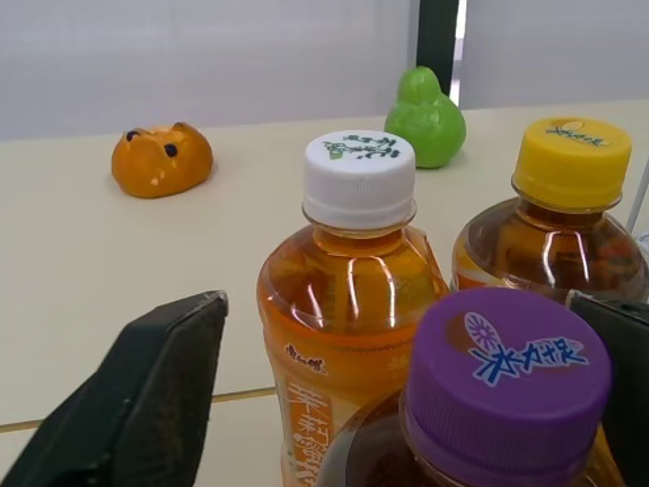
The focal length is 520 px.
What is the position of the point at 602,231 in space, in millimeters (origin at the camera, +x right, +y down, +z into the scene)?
(83, -4, 149)

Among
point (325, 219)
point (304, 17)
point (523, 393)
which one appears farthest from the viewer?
point (304, 17)

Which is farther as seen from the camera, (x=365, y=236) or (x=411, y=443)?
(x=365, y=236)

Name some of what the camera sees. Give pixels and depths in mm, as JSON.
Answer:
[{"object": "purple-capped bottle", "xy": [505, 395], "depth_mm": 64}]

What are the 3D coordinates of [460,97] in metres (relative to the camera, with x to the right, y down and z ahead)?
(0.208, -0.222, 0.784)

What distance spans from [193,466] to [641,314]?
0.247ft

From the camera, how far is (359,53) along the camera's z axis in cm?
71.1

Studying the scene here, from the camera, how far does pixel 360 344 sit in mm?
135

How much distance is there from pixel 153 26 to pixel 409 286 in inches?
24.67

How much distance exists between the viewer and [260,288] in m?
0.15

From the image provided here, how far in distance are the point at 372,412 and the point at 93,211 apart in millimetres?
386

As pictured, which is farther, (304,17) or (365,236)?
(304,17)

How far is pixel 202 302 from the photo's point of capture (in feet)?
0.29

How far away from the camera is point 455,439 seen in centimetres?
6.7

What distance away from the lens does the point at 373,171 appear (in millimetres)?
126

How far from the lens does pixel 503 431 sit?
6.2 centimetres

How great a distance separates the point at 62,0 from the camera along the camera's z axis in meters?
0.62

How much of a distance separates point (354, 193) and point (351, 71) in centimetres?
63.6
